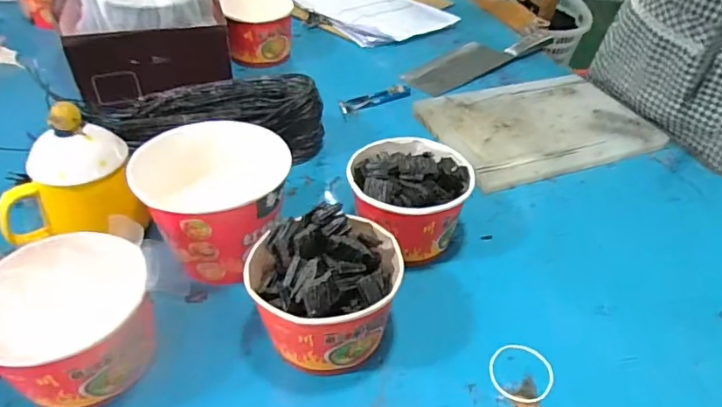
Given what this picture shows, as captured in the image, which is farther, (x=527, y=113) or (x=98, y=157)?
(x=527, y=113)

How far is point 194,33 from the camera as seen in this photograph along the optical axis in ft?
2.217

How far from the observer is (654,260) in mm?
532

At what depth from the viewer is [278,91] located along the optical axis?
643mm

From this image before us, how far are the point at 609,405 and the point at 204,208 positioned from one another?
0.360 meters

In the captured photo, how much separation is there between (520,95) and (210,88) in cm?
43.0

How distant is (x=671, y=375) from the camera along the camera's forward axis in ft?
1.378

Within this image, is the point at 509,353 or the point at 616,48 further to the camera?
the point at 616,48

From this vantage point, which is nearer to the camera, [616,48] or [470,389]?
[470,389]

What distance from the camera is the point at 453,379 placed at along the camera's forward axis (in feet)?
1.367

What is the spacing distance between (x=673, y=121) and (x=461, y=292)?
1.460 feet

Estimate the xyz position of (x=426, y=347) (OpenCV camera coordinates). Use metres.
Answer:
(0.057, 0.123, 0.439)

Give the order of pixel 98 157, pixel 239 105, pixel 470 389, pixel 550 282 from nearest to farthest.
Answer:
pixel 470 389 → pixel 98 157 → pixel 550 282 → pixel 239 105

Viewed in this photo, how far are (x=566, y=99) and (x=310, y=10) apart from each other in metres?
0.483

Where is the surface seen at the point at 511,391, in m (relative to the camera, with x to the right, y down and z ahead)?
(0.123, 0.153, 0.411)

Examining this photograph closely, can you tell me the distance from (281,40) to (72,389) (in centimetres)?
57.3

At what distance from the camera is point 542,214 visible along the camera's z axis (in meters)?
0.585

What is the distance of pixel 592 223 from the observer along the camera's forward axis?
1.891ft

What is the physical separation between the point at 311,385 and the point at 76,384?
16.7 cm

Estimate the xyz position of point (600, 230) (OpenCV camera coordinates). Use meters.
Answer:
(0.272, 0.031, 0.567)

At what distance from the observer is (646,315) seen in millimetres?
474

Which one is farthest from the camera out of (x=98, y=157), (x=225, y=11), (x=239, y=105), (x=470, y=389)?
(x=225, y=11)

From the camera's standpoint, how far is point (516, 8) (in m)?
1.546
